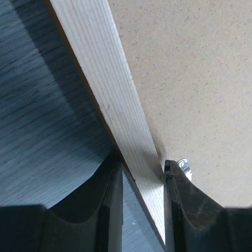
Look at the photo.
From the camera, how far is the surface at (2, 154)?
Roughly 12.1 cm.
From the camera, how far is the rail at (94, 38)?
Roughly 9.7 cm.
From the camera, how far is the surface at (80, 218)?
Roughly 7.1 cm.
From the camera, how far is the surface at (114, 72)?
Roughly 10.7 cm.
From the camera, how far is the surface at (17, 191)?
Roughly 13.6 cm.
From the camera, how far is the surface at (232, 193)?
Roughly 21.8 cm.
